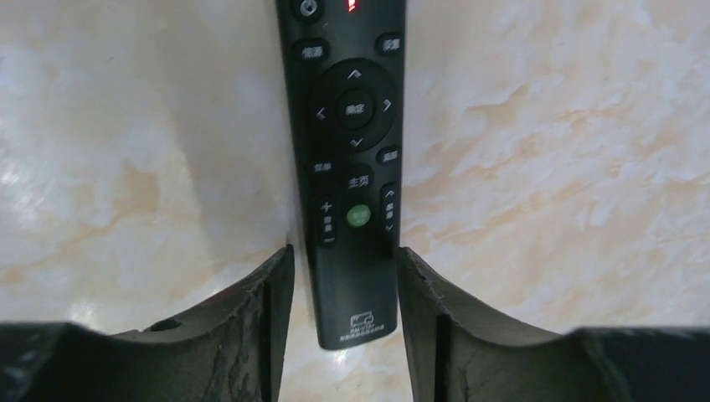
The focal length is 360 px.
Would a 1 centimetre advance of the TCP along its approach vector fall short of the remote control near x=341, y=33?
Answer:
Yes
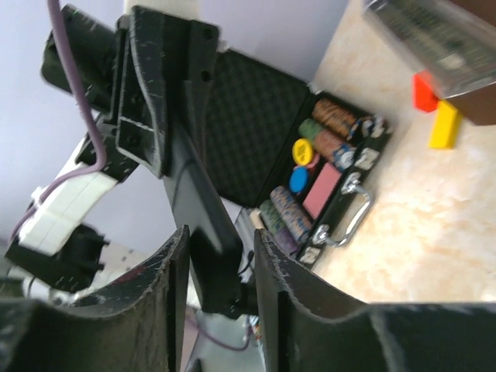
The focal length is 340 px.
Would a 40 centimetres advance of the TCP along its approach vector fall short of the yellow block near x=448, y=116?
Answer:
No
